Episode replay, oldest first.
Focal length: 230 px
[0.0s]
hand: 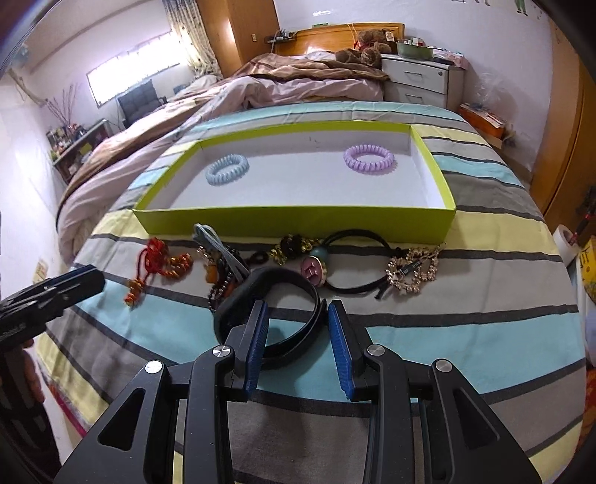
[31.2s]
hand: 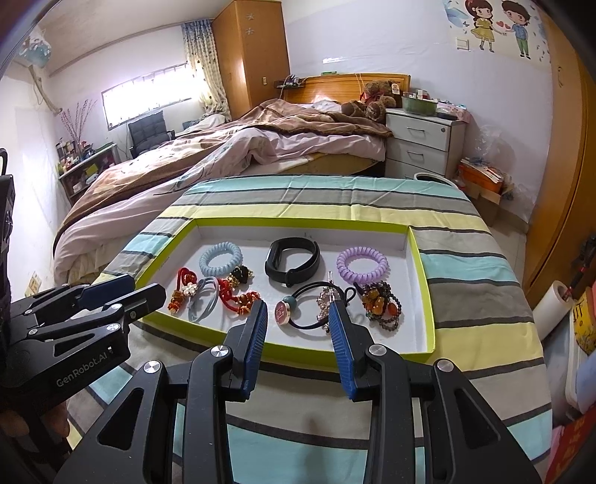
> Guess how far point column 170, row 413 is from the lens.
Maybe 5.6 cm.
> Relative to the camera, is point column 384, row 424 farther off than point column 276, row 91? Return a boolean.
false
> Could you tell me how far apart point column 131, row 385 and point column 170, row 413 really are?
roughly 1.7 cm
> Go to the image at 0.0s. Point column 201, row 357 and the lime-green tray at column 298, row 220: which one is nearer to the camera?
That's point column 201, row 357.
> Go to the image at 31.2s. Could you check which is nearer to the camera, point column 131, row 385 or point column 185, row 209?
Point column 131, row 385 is the nearer one.
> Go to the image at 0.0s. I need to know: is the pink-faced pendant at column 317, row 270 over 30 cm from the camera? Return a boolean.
false
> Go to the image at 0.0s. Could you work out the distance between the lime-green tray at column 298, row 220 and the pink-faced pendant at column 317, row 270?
Just about 3.7 cm.
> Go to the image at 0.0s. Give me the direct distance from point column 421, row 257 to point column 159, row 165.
About 40.6 cm.
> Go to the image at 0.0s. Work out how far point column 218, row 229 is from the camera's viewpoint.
Roughly 17.8 cm.
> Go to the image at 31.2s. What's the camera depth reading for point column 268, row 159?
It's about 90.0 cm away.
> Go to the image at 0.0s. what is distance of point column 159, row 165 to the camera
It's about 33.1 cm away.
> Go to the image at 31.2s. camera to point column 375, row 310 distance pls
Somewhere near 17.2 cm.
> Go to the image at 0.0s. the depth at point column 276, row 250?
The camera is 15.9 cm from point column 276, row 250.
